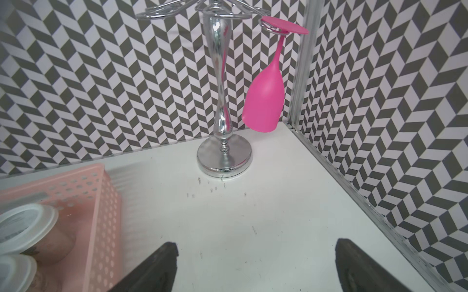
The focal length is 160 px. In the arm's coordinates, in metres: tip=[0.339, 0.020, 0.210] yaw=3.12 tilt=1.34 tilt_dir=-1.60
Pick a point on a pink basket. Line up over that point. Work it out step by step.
Pink basket: pixel (80, 192)
Where the gripper would land: below the picture
Offset right in the picture ≈ -0.303 m
Offset up in the picture ≈ 0.143 m
Picture right, in the arm's axes = (cos(yaw), sin(yaw)) = (cos(3.12), sin(3.12)) = (-1.000, 0.022)
Picture up, in the arm's axes = (-sin(yaw), cos(yaw)) = (-0.022, -1.000)
Move = offset right * picture right + offset up * picture up = -0.303 * (-1.000, 0.022) + 0.143 * (-0.022, -1.000) = (0.300, -0.150) m
Goal = tip + move = (0.339, 0.020) + (0.300, -0.150) = (0.639, -0.130) m
Length of the move = sqrt(0.300^2 + (-0.150)^2) = 0.335 m
Lined up to begin with (within 0.02 m)? 0.335 >= 0.02, so no
